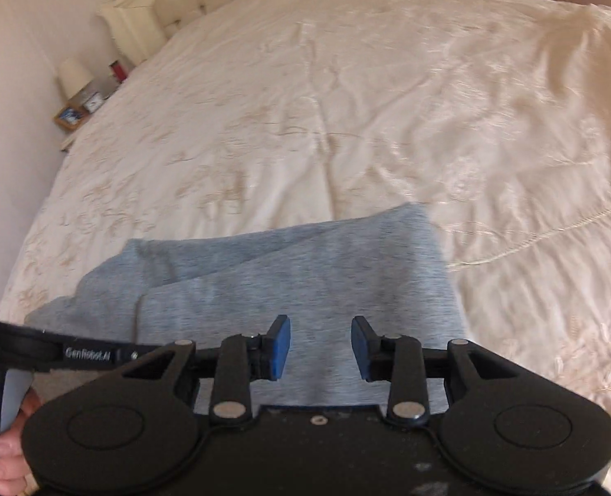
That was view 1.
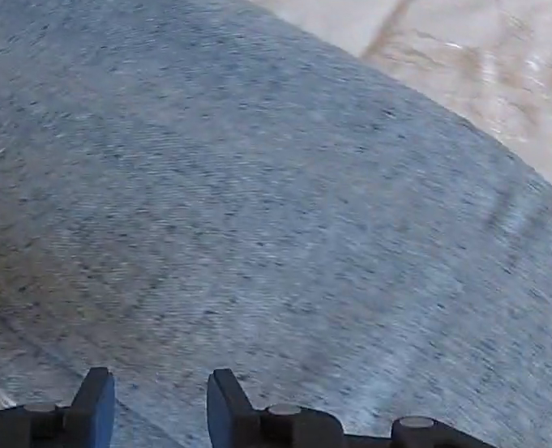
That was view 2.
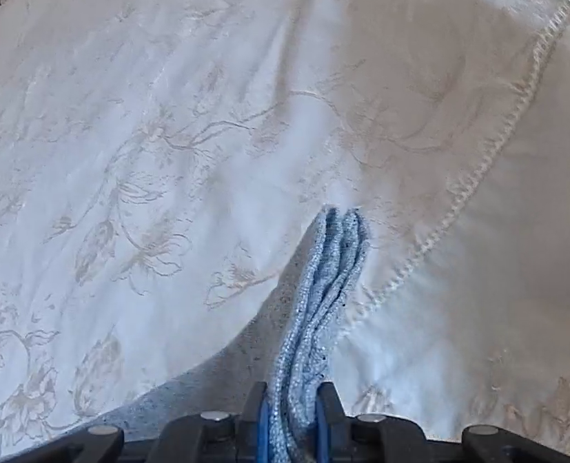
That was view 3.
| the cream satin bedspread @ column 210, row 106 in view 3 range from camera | 18 inches |
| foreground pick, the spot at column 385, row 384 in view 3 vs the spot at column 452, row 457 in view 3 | The spot at column 452, row 457 in view 3 |
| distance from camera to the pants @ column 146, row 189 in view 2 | 9 inches |
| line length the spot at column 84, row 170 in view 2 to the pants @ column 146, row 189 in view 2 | 1 inch |
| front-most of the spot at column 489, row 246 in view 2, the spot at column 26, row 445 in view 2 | The spot at column 26, row 445 in view 2 |
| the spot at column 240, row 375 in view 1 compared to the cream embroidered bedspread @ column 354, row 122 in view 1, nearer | The spot at column 240, row 375 in view 1 |
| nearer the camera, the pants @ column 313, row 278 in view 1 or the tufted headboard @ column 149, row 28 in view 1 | The pants |
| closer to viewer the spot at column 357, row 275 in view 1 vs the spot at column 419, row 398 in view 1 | The spot at column 419, row 398 in view 1 |
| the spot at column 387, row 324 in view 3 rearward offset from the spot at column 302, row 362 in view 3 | 5 inches |
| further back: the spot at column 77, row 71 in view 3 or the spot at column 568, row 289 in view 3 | The spot at column 77, row 71 in view 3 |
